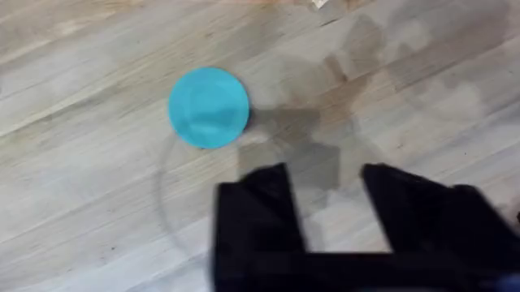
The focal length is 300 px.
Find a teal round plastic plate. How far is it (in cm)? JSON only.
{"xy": [208, 102], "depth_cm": 42.3}
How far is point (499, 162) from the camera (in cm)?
44.5
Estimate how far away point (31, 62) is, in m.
0.418
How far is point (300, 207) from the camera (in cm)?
43.6
